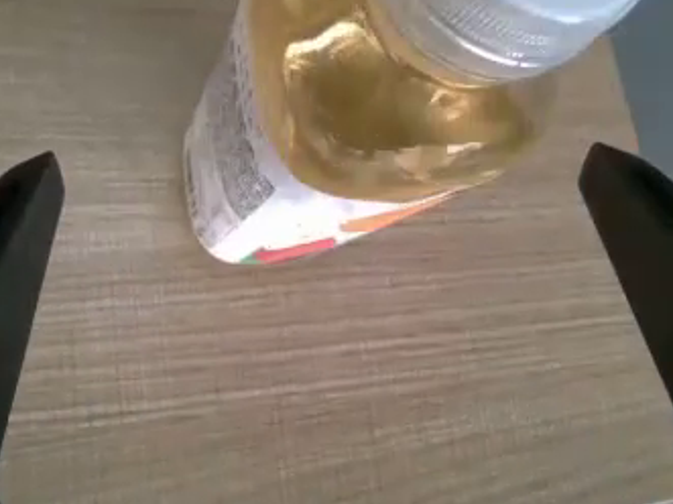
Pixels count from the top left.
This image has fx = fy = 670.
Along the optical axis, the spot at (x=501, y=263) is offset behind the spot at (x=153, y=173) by 44 mm.
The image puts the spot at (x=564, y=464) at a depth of 283 mm.
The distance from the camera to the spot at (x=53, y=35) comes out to 246 mm.
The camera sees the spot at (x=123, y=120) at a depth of 249 mm.
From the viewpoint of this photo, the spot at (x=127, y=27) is 257 mm away.
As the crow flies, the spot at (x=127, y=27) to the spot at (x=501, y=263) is 186 mm.
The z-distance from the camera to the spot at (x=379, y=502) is 254 mm.
